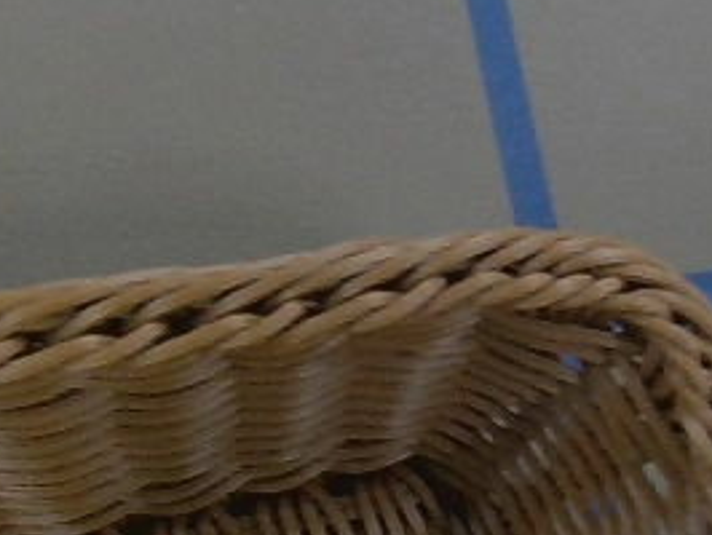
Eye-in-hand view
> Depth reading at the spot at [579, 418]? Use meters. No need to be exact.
0.23
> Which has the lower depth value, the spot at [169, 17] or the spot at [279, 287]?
spot at [279, 287]
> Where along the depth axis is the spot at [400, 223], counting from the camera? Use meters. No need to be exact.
0.28
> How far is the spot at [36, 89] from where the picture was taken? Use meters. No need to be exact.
0.28
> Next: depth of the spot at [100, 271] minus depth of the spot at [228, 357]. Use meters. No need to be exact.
0.06
